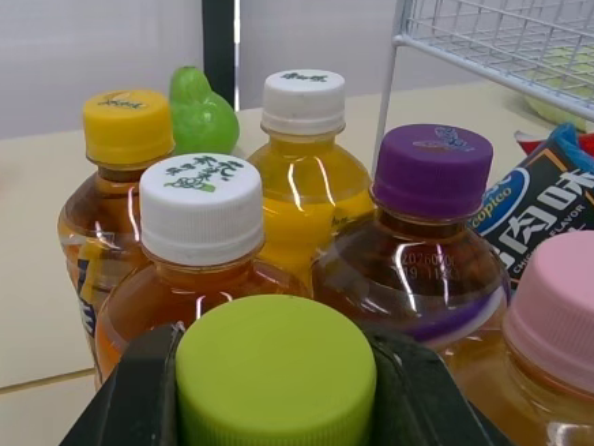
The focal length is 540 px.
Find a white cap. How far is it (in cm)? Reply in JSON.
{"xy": [199, 198], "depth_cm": 12.0}
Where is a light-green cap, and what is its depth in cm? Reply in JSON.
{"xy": [275, 371], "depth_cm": 8.1}
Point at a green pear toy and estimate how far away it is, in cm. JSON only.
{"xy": [203, 116], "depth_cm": 48.1}
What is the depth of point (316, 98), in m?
0.18
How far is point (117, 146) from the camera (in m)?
0.17
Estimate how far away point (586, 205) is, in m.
0.23
